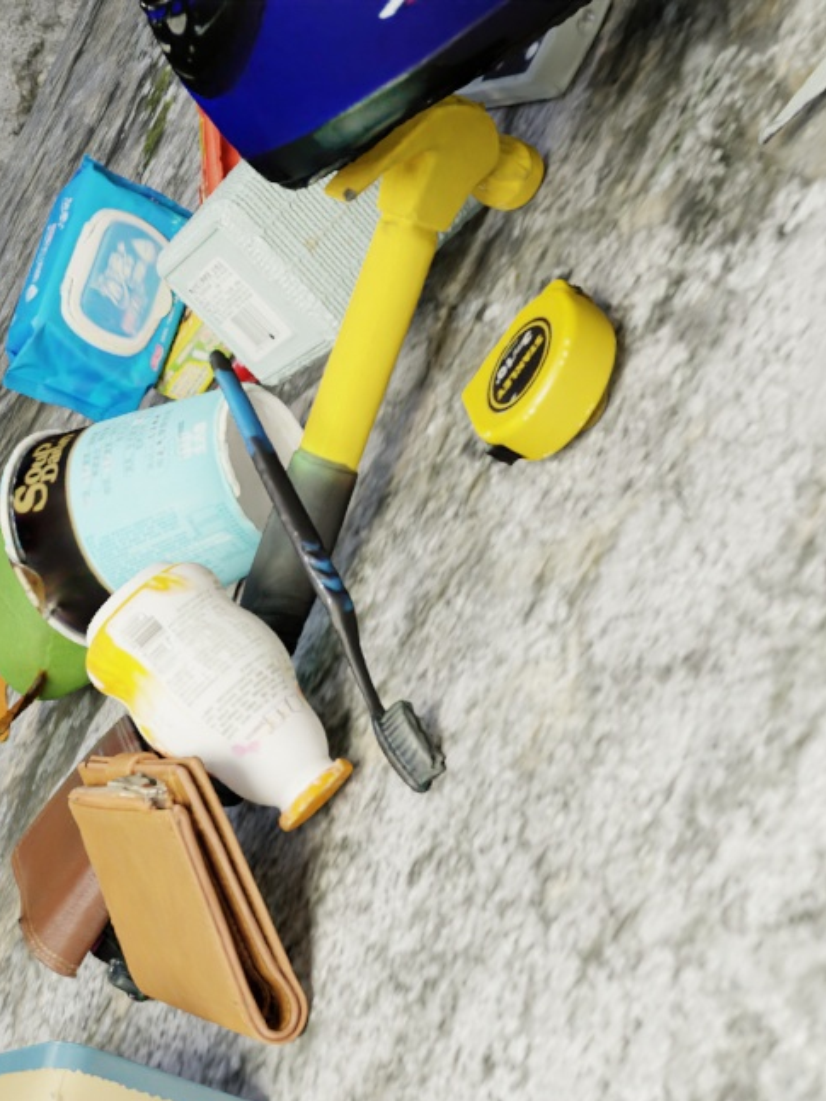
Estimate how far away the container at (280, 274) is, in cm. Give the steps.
Edge pixels: (376, 185), (228, 351)
Physical size ≈ 9.7 cm
Apparent size = √((376 - 228)² + (351 - 185)²) = 222 px
Focal length ≈ 1560 px
Distance from the camera = focal length × physical size / apparent size = 1560 × 9.7 / 222 = 68.2 cm
